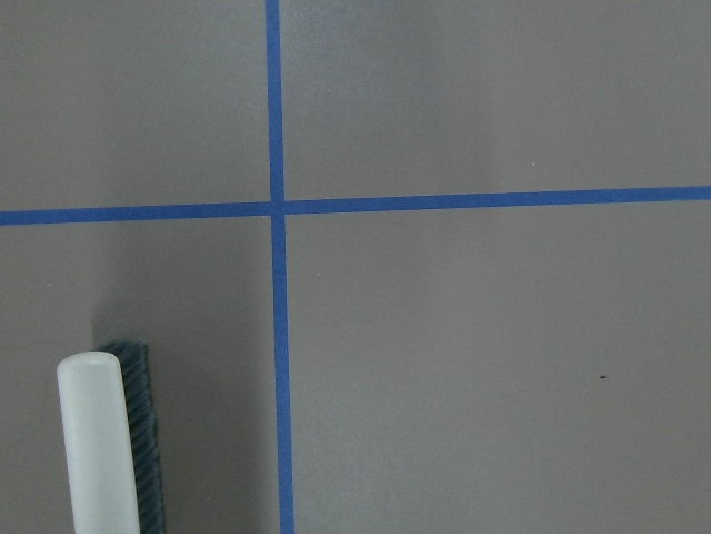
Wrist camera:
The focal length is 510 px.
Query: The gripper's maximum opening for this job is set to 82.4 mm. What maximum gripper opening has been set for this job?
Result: 82.4 mm
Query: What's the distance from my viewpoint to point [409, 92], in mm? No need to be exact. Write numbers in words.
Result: three hundred sixty-nine millimetres
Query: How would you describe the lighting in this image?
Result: Dim, with soft shadows
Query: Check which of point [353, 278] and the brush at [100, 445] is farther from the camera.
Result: point [353, 278]
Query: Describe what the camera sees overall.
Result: The view is of a plain grey surface divided by two blue lines that cross each other. A smooth white object with a rounded end and a dark, bristly-looking strip along its side sits at the lower left. The rest of the surface is mostly empty apart from a few tiny specks.
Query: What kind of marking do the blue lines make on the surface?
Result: A cross
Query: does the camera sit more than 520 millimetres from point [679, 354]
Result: no
